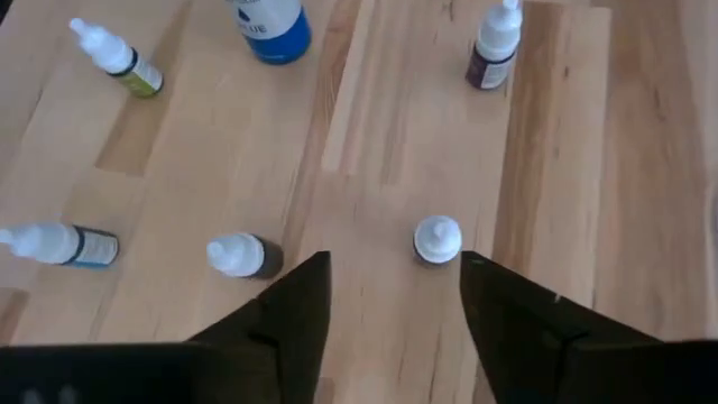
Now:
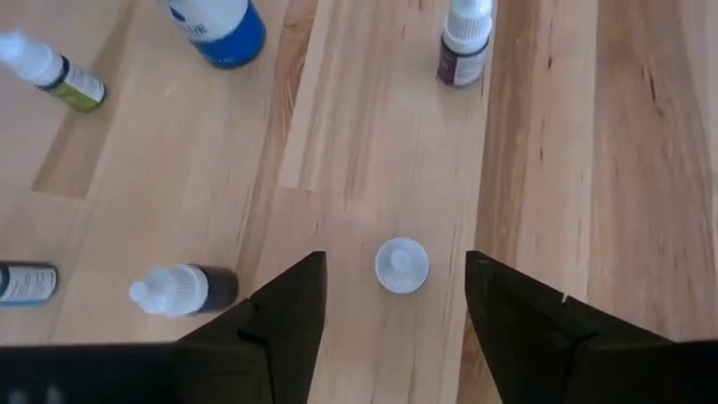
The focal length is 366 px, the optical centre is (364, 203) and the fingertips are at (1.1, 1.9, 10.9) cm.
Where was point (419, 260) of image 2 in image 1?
[455, 232]
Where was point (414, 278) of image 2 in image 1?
[450, 248]
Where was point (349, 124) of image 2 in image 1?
[385, 118]
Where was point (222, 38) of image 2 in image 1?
[275, 38]
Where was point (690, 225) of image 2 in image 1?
[686, 219]
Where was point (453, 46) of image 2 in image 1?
[485, 54]
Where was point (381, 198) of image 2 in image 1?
[414, 183]
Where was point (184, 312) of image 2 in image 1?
[245, 274]
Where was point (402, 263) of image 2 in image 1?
[442, 231]
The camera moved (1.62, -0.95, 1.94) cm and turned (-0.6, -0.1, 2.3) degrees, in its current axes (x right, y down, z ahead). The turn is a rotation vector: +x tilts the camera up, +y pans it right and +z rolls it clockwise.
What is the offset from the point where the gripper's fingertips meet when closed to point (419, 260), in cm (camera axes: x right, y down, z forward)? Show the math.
In image 1: (455, 232)
Lens distortion: small
Without the rotation = (455, 232) rotated by (0.6, 0.1, -2.3) degrees = (457, 224)
Shift in x = 457 - 419 = 38 px
Pixels from centre = 457 - 364 = 93 px
Depth = (focal length * move right - pixels from centre * move ahead) / shift = (366 * 1.62 - 93 * 1.94) / 38 = (592.92 - 180.42) / 38 = 412.5 / 38 = 10.9 cm
Right of the camera = (x - centre x) * depth / focal length = (419 - 364) * 10.9 / 366 = 1.6 cm
Down from the camera = (y - centre y) * depth / focal length = (260 - 203) * 10.9 / 366 = 1.7 cm
Offset = (right, down, depth) - fingertips = (1.6, 1.7, 10.9) - (1.1, 1.9, 10.9) = (0.5, -0.2, 0.0) cm
Between the fingers? yes
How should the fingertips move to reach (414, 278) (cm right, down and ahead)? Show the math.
In image 1: (450, 248)
Lens distortion: small
Without the rotation = (450, 248) rotated by (0.6, 0.1, -2.3) degrees = (452, 241)
Shift in x = 452 - 414 = 38 px
Pixels from centre = 452 - 364 = 88 px
Depth = (focal length * move right - pixels from centre * move ahead) / shift = (366 * 1.62 - 88 * 1.94) / 38 = (592.92 - 170.72) / 38 = 422.2 / 38 = 11.1 cm
Right of the camera = (x - centre x) * depth / focal length = (414 - 364) * 11.1 / 366 = 1.5 cm
Down from the camera = (y - centre y) * depth / focal length = (278 - 203) * 11.1 / 366 = 2.3 cm
Offset = (right, down, depth) - fingertips = (1.5, 2.3, 11.1) - (1.1, 1.9, 10.9) = (0.4, 0.4, 0.2) cm
Between the fingers? yes
